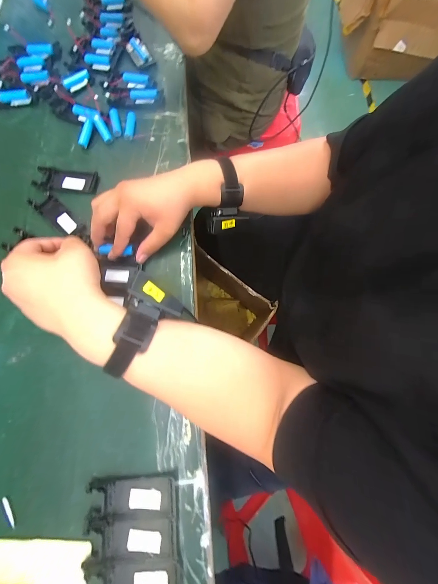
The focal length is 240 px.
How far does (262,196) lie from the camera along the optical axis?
1.233 feet

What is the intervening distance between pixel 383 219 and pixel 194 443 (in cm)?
33.8

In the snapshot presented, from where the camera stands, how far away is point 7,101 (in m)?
0.402

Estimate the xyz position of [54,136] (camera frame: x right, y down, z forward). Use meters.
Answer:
(-0.304, -0.293, 0.408)

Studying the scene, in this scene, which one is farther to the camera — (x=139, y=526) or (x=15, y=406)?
(x=15, y=406)

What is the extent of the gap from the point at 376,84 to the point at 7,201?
1908mm

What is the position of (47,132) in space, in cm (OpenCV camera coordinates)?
(-31.8, -30.0, 40.7)

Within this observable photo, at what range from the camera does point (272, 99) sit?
57.6 cm

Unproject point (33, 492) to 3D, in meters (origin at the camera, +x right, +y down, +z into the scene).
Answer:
(-0.220, 0.232, 0.310)

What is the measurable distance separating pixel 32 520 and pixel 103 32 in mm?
806

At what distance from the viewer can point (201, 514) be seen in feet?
1.004

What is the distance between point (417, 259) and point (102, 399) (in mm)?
404

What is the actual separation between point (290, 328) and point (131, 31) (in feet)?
2.082

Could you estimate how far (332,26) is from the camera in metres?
1.063

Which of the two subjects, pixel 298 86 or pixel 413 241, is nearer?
pixel 413 241

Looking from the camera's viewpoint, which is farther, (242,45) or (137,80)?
(242,45)

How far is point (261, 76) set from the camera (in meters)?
0.519

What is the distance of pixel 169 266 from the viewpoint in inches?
14.30

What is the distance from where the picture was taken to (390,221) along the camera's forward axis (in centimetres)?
22.8

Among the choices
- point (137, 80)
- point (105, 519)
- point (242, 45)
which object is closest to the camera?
point (105, 519)

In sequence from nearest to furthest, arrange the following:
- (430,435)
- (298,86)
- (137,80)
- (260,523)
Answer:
(430,435) → (137,80) → (298,86) → (260,523)

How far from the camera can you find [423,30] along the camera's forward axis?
99.5 cm

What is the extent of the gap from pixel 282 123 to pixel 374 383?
2.624 feet
